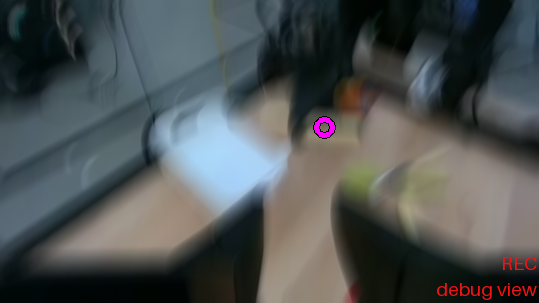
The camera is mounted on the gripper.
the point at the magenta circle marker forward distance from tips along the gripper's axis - 17 centimeters.
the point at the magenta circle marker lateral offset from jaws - Right: 4 centimeters.
